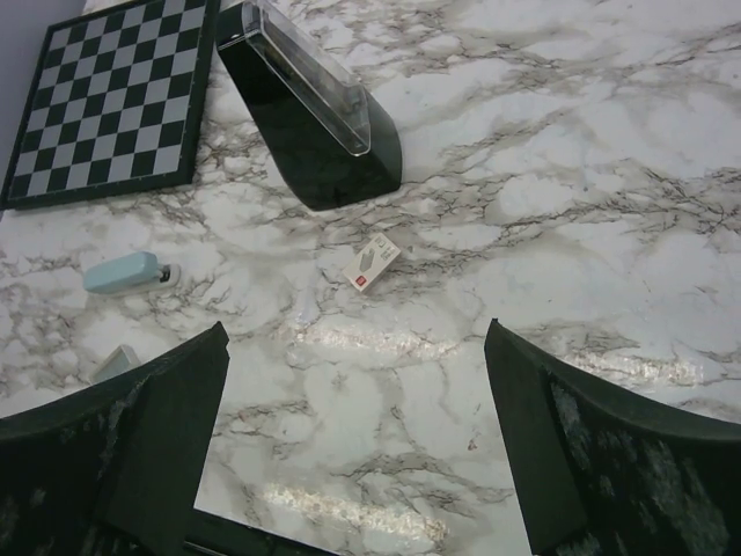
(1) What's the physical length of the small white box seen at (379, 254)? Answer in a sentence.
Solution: The physical length of the small white box seen at (379, 254) comes to roughly 5.3 centimetres.
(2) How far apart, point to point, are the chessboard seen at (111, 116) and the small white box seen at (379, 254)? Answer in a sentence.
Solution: Measured in 3D, the distance from the chessboard seen at (111, 116) to the small white box seen at (379, 254) is 43.8 centimetres.
